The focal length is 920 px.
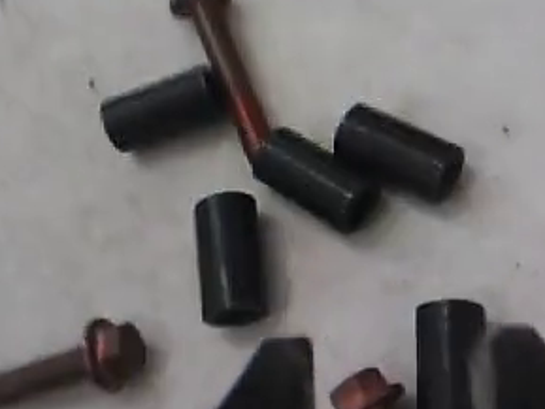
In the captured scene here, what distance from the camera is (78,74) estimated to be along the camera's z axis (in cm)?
22.7

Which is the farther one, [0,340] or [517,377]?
[0,340]

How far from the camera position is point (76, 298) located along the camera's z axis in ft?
0.720

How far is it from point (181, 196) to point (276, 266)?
2.8 centimetres

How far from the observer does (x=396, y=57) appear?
210mm

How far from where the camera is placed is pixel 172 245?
217 mm

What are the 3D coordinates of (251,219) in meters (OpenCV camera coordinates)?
(-0.004, 0.003, 0.207)

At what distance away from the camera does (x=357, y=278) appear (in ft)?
0.677

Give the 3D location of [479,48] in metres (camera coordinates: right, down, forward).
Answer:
(0.047, -0.036, 0.206)

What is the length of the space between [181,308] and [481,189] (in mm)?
72

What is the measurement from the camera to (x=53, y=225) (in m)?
0.223

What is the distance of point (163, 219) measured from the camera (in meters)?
0.218

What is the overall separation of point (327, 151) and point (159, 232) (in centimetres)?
4.3

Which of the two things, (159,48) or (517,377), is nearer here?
(517,377)

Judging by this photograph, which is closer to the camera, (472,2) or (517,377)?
(517,377)

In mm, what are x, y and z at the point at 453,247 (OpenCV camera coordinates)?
(40, 10, 202)

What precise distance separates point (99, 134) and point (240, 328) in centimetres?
5.7

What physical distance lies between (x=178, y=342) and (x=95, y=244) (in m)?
0.030

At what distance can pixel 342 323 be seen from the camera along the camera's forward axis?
0.206 meters

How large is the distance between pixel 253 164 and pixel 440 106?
0.145 ft

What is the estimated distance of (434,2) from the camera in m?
0.210
